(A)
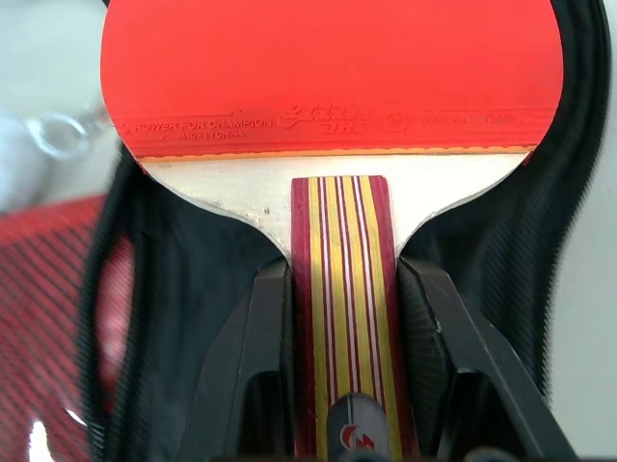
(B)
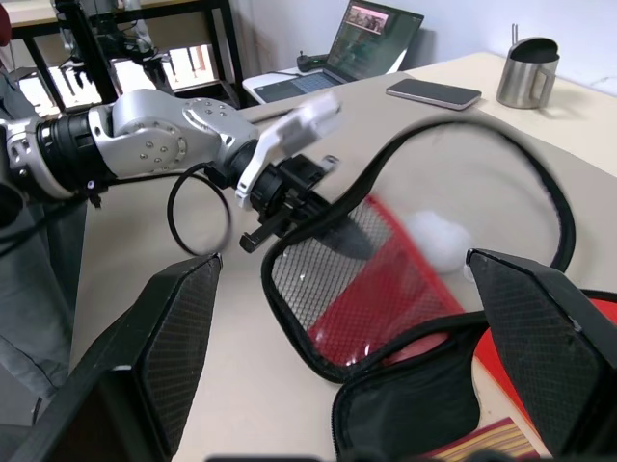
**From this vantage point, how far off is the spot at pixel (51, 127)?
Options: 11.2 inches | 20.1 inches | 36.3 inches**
11.2 inches

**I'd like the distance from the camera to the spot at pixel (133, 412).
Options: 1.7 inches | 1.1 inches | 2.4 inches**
2.4 inches

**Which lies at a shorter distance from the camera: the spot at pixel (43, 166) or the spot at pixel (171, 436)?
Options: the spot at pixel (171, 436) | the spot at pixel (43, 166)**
the spot at pixel (171, 436)

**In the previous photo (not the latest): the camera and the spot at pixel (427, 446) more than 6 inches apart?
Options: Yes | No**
No

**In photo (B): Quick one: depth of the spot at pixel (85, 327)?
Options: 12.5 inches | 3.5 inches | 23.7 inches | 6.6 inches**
12.5 inches

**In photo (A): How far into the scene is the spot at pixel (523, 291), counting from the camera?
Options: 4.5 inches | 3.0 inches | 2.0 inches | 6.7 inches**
4.5 inches

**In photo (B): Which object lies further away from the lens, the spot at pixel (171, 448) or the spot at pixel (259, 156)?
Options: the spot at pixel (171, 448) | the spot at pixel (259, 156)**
the spot at pixel (259, 156)

